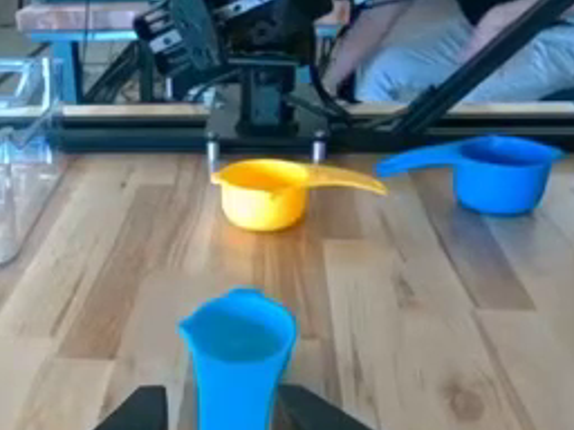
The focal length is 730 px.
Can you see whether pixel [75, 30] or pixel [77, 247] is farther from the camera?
pixel [75, 30]
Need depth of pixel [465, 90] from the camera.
approx. 753 mm
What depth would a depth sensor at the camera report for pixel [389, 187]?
approx. 694 mm
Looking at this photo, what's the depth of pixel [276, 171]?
approx. 611 mm
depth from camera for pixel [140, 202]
approx. 649 mm
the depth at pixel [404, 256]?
approx. 565 mm
